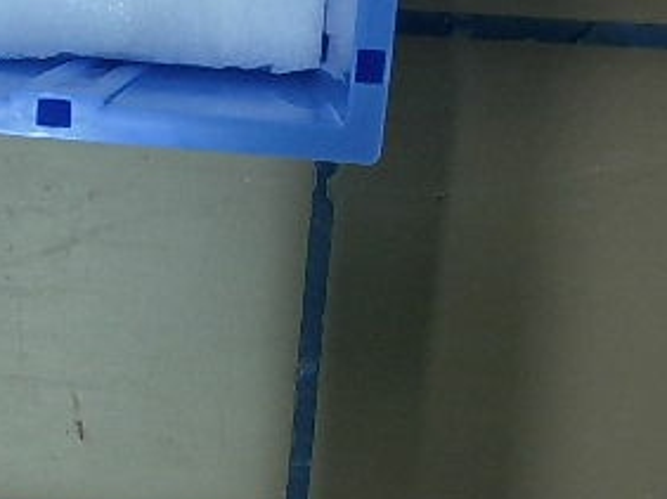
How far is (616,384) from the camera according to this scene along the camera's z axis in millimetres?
512

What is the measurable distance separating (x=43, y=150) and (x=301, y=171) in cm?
11.3

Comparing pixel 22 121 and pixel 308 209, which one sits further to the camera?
pixel 308 209

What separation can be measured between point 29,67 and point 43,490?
0.203m

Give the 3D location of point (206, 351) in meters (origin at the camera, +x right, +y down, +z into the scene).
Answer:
(-0.057, 0.046, 0.494)

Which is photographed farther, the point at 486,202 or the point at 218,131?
the point at 486,202

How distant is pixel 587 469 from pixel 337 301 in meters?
0.139

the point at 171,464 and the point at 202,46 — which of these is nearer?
the point at 202,46

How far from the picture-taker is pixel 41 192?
0.471 meters

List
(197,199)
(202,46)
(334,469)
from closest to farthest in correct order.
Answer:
(202,46) < (197,199) < (334,469)

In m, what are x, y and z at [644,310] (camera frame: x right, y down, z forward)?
(0.135, 0.027, 0.505)

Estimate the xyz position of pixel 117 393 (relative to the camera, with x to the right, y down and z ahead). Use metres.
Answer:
(-0.099, 0.066, 0.495)

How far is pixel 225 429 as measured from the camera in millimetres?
503

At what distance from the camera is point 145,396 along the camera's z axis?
496 millimetres

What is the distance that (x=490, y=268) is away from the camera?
19.50 inches

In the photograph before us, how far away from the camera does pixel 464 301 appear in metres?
0.498

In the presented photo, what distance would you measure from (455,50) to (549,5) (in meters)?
0.042

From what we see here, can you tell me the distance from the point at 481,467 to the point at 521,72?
0.179 m

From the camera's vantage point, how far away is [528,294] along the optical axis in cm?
49.9

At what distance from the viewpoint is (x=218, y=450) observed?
1.655 feet

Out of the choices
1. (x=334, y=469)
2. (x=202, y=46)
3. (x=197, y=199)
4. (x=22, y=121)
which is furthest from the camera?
(x=334, y=469)

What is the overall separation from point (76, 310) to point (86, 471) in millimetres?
78

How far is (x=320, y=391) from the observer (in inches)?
19.77
